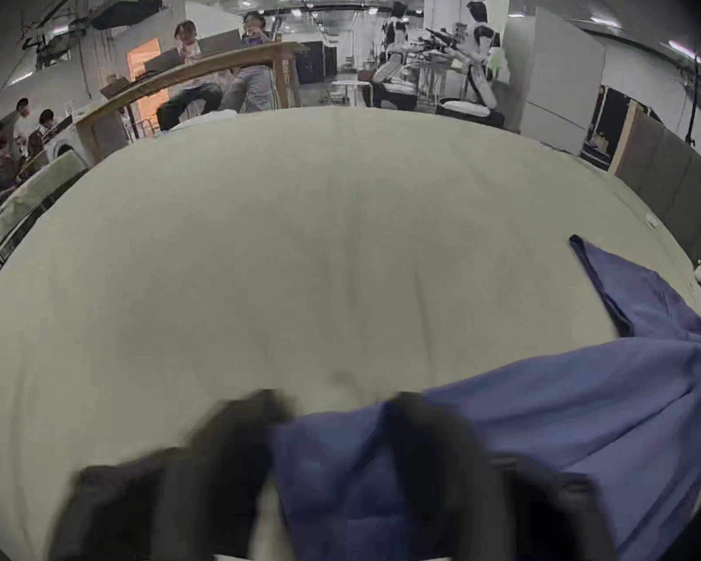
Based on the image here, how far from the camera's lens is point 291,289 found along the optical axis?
6.05 inches

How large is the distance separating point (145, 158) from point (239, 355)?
564 millimetres

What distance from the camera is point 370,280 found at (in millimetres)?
161

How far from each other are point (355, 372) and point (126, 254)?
23.3cm

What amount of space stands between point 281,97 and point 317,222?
1.402m

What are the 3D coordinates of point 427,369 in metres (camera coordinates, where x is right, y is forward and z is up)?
(0.041, 0.125, -0.047)

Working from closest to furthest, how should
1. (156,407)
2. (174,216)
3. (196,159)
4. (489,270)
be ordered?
(156,407), (489,270), (174,216), (196,159)

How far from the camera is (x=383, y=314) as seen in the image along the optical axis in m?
0.146

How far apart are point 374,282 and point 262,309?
2.84 inches

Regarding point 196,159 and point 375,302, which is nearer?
point 375,302

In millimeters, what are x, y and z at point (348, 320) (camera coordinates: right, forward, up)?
(-1, 142, -23)

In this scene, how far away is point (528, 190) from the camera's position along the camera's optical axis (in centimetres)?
28.0

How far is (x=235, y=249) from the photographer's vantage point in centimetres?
17.6

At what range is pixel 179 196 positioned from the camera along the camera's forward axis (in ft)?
0.783

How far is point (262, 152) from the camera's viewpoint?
318mm

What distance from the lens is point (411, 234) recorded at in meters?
0.192

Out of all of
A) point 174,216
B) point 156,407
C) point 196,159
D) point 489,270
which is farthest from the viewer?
point 196,159

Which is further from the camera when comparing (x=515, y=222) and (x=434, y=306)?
(x=515, y=222)

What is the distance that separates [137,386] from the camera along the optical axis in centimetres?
10.4

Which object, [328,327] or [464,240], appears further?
[464,240]

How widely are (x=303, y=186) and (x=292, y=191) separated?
0.014m

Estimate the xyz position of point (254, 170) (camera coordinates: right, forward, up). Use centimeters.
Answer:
(-11.5, 27.3, 13.6)

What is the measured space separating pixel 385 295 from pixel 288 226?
98 millimetres
